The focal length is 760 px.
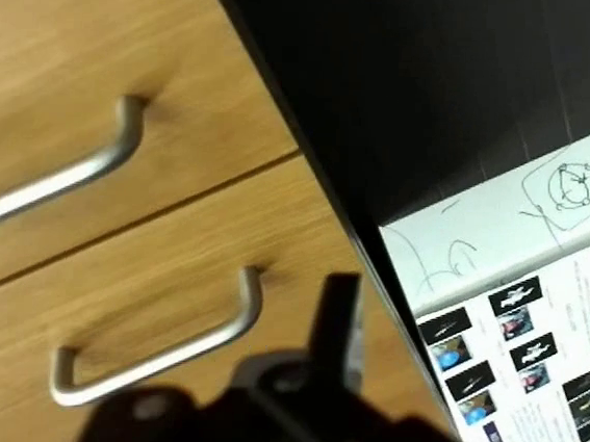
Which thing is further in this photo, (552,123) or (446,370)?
(446,370)

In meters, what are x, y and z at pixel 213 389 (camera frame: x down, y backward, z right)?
(0.094, -0.438, -0.043)

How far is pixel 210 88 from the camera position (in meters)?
0.319

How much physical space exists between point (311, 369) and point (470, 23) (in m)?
0.621

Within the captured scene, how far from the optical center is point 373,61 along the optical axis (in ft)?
2.273

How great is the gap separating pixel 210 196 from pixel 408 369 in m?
0.185

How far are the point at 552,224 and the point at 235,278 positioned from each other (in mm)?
819

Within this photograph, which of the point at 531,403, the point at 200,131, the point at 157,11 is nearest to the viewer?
the point at 157,11

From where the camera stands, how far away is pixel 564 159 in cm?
102.0

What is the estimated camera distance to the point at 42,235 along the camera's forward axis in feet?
1.170

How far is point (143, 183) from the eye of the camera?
0.344m

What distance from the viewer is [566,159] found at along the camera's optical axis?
102.1 centimetres

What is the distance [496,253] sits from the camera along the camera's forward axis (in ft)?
3.648

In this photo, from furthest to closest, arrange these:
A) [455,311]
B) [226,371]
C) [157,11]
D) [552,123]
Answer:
[455,311] > [552,123] > [226,371] > [157,11]

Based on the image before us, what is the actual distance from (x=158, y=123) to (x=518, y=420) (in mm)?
1244

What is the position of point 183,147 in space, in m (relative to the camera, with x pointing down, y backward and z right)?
(-0.031, -0.335, -0.045)

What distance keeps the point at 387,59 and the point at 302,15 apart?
0.300 ft

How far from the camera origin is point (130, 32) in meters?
0.304

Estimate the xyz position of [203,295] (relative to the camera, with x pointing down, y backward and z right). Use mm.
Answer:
(37, -390, -44)

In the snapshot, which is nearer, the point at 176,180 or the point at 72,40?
the point at 72,40

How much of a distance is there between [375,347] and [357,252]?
82 mm

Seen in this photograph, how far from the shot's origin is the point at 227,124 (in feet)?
1.081

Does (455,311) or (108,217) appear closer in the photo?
(108,217)
